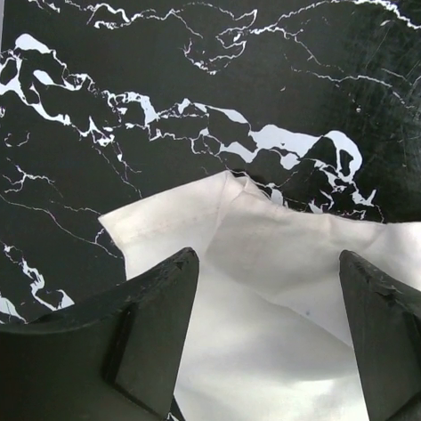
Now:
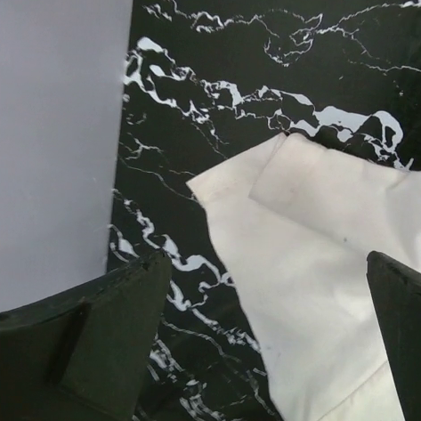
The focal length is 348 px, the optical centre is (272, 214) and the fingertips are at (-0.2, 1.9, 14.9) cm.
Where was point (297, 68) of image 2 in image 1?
[227, 76]
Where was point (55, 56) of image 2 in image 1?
out of view
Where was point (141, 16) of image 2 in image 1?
[20, 6]
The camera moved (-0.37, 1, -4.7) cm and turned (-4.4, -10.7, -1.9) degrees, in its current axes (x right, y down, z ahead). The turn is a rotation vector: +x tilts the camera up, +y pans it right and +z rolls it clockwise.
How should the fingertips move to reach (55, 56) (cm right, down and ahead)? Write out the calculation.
Same point in image 1: out of view, so can't triangulate
Depth ≈ 22.6 cm
Right of the camera ≈ -14.3 cm
Down from the camera ≈ -10.4 cm
Offset = (right, down, depth) - fingertips = (-14.3, -10.4, 22.6) - (-0.2, 1.9, 14.9) = (-14.1, -12.3, 7.7) cm
Is that point where the fingertips would close? no
